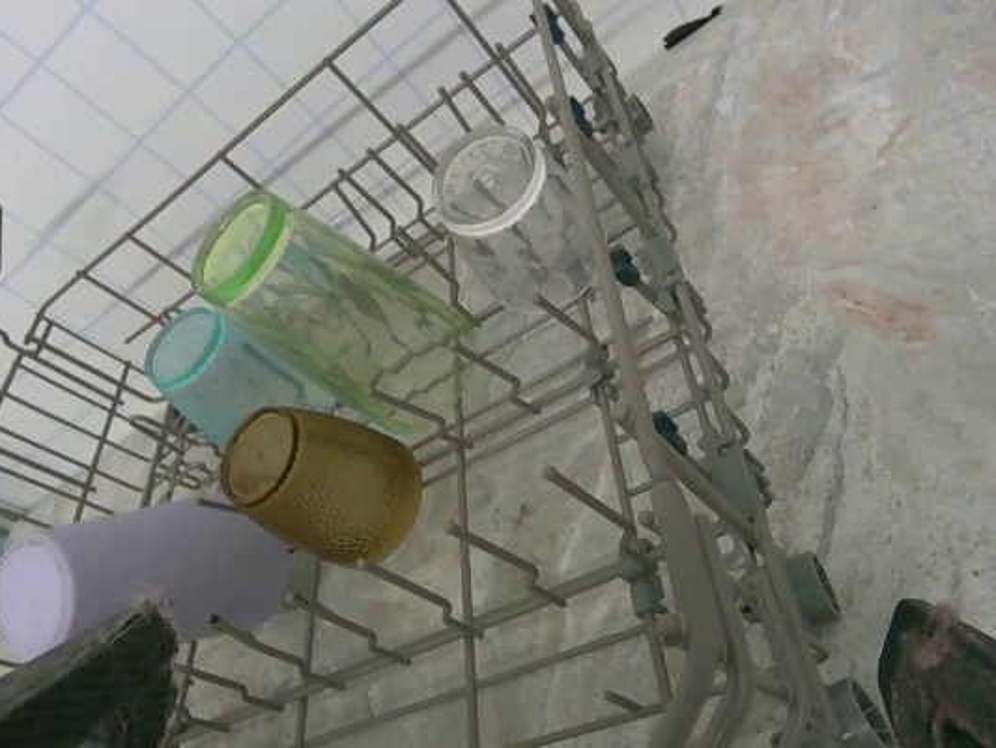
How long do you think the amber-brown cup seen at [326, 481] is?
Approximately 9.7 centimeters.

Depth of the amber-brown cup seen at [326, 481] from the viewer?
Close to 33.4 centimeters.

Would you mind estimating how wide the amber-brown cup seen at [326, 481] is?
roughly 6.3 centimeters

